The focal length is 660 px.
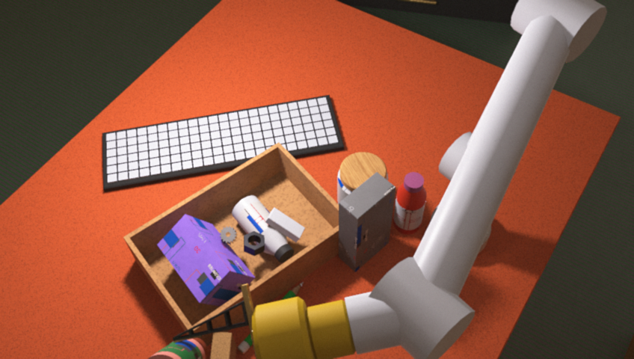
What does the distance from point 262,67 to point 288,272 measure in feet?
1.624

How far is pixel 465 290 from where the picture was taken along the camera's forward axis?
1049mm

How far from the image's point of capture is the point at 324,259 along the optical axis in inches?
42.20

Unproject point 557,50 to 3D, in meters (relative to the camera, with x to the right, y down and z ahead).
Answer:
(0.275, -0.147, 0.757)

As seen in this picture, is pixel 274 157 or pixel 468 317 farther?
pixel 274 157

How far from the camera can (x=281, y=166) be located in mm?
1169

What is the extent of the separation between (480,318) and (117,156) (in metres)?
0.690

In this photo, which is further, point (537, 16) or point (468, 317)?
point (537, 16)

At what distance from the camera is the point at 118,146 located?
1212 mm

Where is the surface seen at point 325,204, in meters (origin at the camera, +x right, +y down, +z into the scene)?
(0.014, 0.041, 1.086)

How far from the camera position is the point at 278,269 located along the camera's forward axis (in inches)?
39.16

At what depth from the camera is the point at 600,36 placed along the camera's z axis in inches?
92.89

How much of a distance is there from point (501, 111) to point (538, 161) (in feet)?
1.657

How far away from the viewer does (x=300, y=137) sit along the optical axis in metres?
1.213

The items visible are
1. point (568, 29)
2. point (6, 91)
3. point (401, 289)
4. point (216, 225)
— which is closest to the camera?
point (401, 289)

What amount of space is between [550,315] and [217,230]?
1.053 meters

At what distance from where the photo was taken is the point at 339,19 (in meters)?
1.418

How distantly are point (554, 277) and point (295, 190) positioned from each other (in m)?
0.989

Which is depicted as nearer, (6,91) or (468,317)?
(468,317)

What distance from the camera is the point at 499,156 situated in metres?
0.701

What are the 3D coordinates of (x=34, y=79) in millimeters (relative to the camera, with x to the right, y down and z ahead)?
(-982, -347, 2306)

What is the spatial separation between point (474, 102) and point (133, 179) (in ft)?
2.140

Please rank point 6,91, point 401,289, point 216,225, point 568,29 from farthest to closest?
point 6,91 > point 216,225 > point 568,29 > point 401,289
